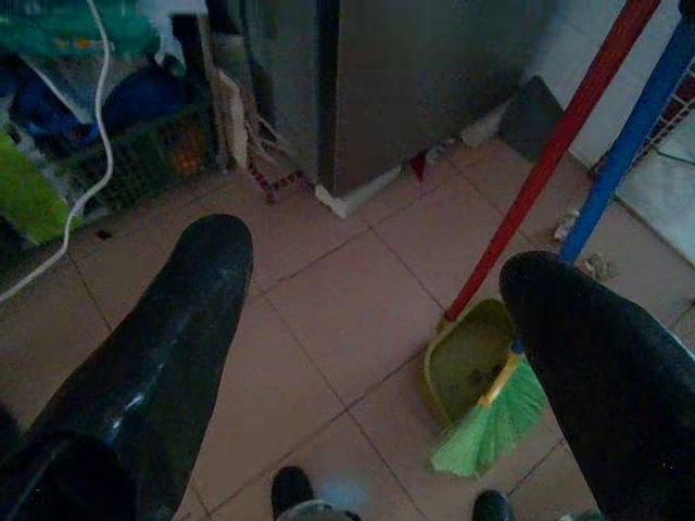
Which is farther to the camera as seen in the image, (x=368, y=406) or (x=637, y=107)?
(x=368, y=406)

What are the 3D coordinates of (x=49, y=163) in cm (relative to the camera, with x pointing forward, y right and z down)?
(72.8, -50.1, -15.8)

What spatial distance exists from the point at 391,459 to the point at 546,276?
0.765 m

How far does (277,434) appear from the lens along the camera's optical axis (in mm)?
774

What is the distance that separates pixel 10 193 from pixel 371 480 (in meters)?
0.779

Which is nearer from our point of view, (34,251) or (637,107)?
(637,107)

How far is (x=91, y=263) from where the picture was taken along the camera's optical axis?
89.9 centimetres

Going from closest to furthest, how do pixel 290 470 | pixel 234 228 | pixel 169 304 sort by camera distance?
pixel 169 304 < pixel 234 228 < pixel 290 470

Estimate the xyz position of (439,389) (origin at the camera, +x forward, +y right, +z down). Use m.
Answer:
(0.820, 0.164, 0.244)

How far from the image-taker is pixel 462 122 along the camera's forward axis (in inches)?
40.66

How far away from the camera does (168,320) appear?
2.60 inches

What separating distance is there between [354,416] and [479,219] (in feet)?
1.716

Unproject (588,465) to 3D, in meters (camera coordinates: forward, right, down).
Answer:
(0.074, 0.040, 0.035)

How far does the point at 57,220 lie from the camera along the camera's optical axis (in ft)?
2.721

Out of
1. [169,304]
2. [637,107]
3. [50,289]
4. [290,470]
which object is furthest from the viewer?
[50,289]

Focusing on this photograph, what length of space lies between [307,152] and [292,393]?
0.462 m

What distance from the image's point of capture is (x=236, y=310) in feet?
0.293

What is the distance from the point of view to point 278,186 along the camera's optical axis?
97.9 cm

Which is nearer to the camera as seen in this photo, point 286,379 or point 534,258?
point 534,258

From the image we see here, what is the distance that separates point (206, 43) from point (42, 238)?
1.584 ft

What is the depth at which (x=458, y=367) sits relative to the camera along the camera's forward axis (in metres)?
0.839

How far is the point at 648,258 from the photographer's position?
3.295ft

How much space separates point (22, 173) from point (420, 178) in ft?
2.578
